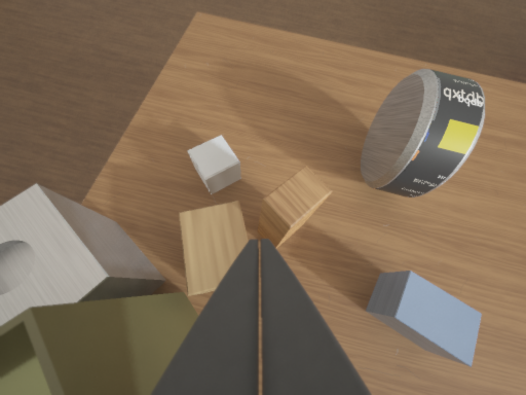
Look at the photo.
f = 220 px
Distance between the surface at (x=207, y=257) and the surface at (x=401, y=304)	0.115 meters
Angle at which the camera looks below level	68°
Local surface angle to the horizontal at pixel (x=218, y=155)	0°
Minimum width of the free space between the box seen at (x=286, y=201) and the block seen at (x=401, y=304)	0.068 meters
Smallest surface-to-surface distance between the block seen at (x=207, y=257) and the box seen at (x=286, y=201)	0.010 meters
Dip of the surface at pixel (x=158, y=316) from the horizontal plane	90°
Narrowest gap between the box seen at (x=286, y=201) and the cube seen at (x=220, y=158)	0.044 meters
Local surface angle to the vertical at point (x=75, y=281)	90°
